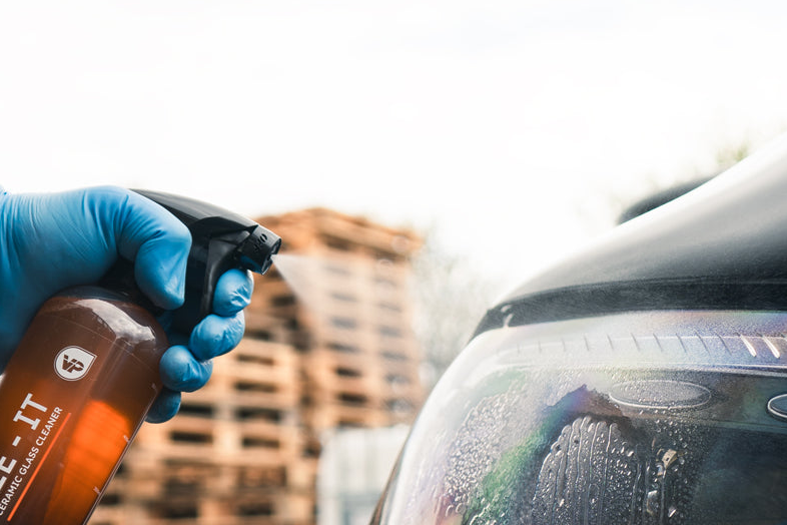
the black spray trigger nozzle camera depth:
860 mm
